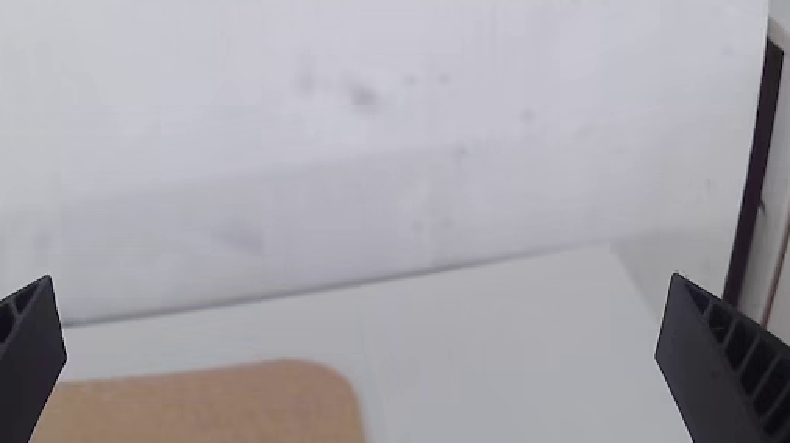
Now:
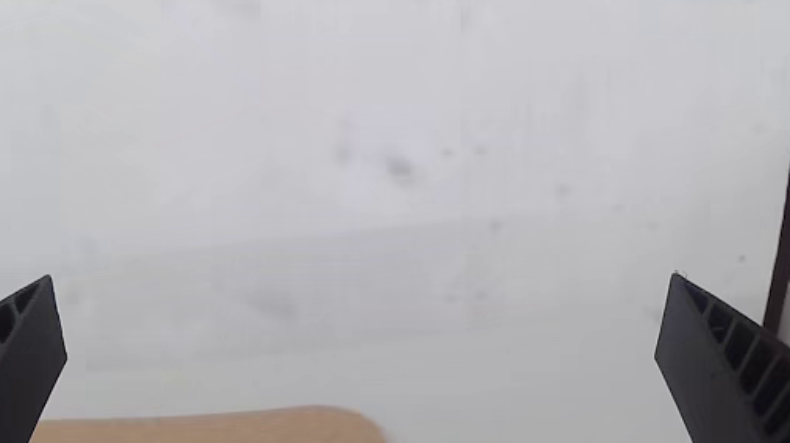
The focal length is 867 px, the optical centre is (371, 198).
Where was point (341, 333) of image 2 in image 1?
[307, 261]
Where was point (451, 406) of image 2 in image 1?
[421, 356]
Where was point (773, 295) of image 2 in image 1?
[743, 221]
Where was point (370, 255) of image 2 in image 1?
[335, 183]
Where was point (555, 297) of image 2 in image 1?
[521, 221]
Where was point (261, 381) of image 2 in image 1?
[230, 333]
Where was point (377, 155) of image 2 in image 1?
[339, 85]
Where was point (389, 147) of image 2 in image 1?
[351, 77]
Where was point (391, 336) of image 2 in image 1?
[357, 263]
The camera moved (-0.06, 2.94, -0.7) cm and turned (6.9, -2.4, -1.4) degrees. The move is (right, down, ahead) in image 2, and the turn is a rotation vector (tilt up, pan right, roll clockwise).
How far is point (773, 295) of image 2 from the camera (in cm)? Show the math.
Same point in image 1: (743, 221)
Lens distortion: too large to triangulate
Depth ≈ 90.2 cm
